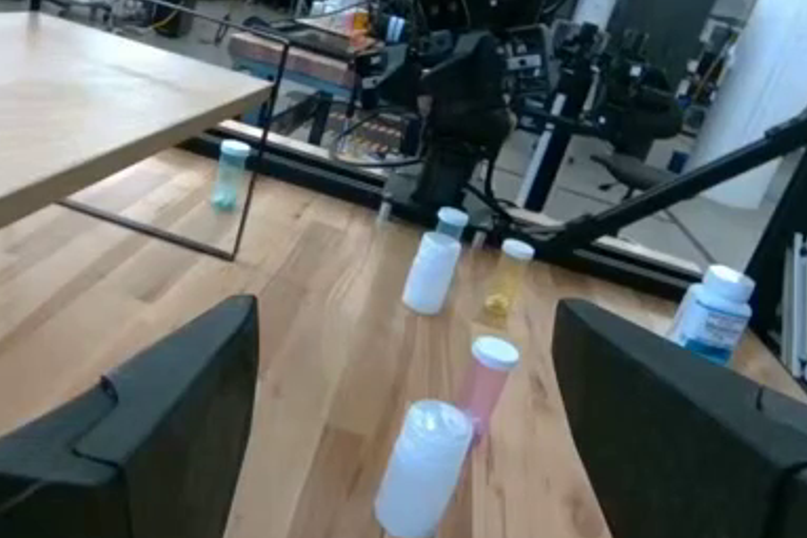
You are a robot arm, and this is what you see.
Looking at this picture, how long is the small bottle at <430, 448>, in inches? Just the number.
2.6
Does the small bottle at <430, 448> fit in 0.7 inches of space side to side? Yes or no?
No
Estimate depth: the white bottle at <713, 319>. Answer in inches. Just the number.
23.3
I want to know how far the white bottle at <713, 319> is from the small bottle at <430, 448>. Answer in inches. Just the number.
15.6
